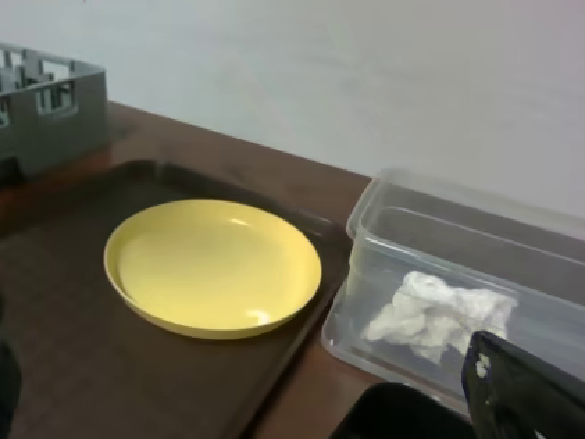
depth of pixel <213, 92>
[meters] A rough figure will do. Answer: about 0.67 m
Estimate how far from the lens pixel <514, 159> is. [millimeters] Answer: about 551 mm
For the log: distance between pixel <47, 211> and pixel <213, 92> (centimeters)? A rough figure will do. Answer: about 33 cm
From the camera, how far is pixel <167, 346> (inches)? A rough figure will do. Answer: about 12 in
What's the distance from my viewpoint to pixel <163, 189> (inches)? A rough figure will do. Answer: about 20 in
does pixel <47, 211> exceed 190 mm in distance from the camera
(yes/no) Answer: yes
